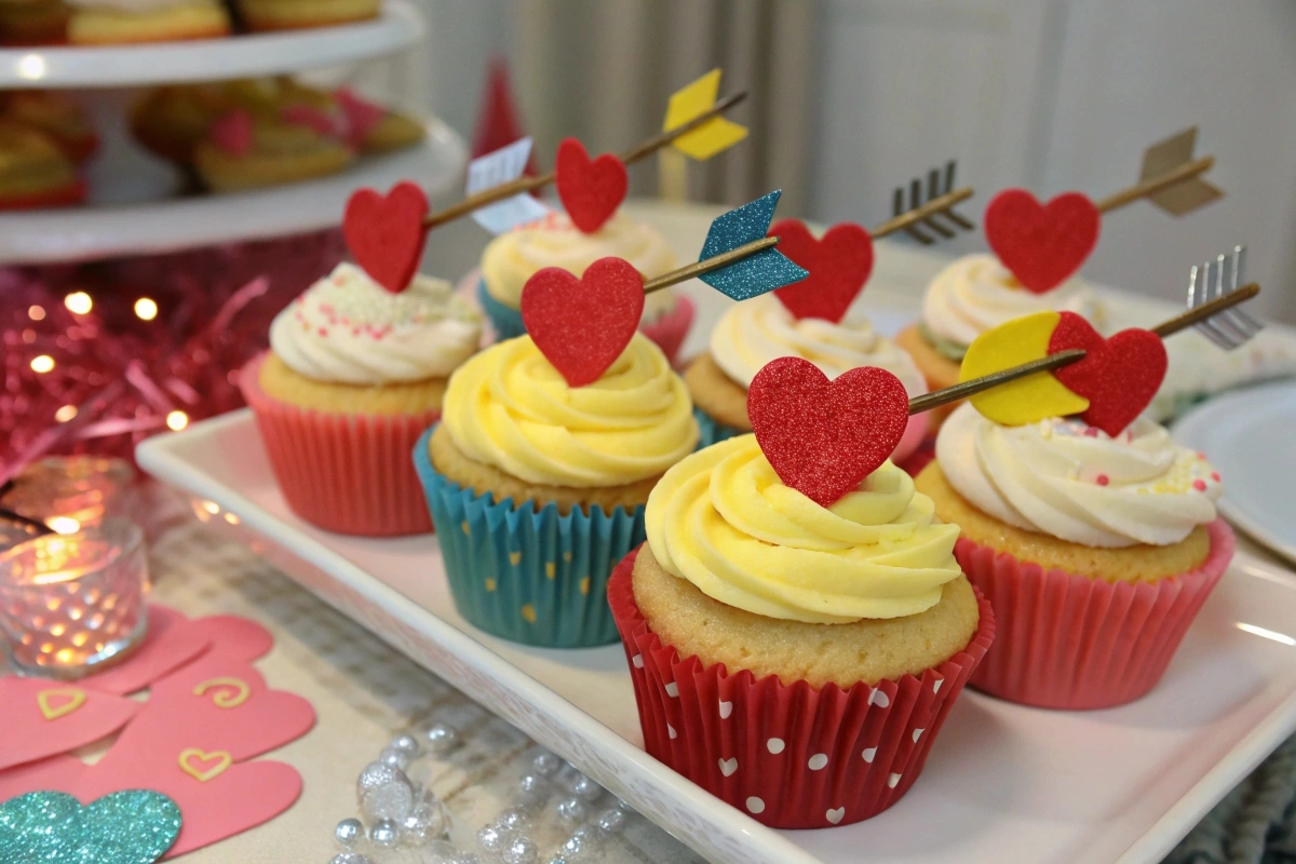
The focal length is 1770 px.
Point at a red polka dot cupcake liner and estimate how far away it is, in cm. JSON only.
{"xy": [786, 726], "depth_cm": 33.8}
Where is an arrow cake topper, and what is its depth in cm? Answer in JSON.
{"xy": [879, 404], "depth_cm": 33.1}
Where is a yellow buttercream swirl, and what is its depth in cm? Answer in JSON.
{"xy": [798, 539], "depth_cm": 33.4}
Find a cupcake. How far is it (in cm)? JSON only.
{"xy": [796, 636], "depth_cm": 33.5}
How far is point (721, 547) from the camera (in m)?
0.339
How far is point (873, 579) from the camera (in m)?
0.330
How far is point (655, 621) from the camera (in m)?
0.349
